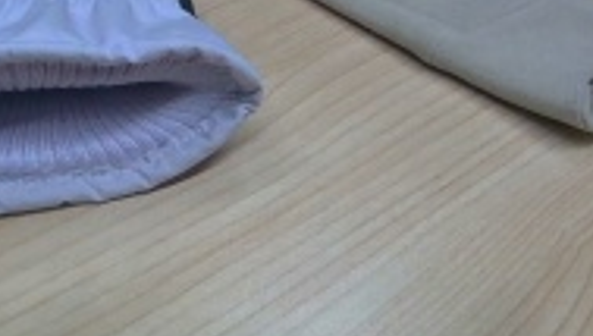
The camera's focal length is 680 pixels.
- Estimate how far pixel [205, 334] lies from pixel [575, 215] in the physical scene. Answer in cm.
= 10.8
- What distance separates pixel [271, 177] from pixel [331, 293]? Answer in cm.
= 4.3
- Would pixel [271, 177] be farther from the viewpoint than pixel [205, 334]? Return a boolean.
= True
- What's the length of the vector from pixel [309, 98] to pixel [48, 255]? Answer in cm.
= 9.9
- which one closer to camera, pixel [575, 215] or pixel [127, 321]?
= pixel [127, 321]
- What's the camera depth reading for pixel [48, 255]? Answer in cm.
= 16.6
